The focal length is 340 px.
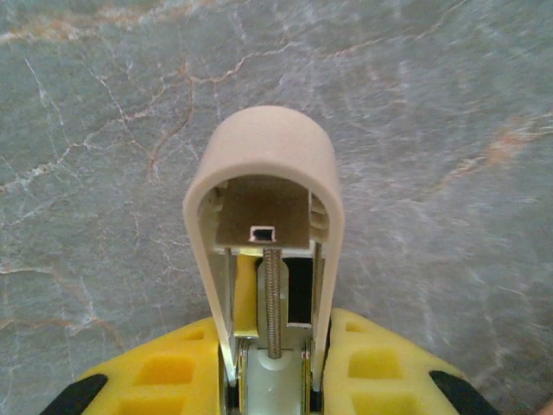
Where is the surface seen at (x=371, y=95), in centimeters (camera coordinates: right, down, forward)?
(3.5, -4.0, 12.0)

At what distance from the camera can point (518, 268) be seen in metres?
0.12

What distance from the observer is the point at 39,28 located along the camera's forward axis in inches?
4.64

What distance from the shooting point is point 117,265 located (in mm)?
114

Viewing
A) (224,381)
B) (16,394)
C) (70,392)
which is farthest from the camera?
(16,394)

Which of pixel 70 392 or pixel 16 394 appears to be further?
pixel 16 394

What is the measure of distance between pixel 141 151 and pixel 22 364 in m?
0.08

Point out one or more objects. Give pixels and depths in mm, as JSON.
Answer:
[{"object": "stapler", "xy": [263, 147], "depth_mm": 54}]

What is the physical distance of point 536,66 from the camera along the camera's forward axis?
12.2cm

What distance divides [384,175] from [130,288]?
0.10 m

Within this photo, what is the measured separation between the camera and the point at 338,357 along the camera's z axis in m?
0.07

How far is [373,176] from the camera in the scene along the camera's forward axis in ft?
0.39

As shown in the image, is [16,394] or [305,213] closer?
[305,213]

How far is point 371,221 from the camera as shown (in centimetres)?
11.7

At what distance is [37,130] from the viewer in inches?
4.57

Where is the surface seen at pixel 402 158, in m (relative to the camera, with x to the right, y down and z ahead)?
(0.046, -0.017, 0.119)

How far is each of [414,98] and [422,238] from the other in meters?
0.05

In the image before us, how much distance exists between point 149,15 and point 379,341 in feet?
0.41
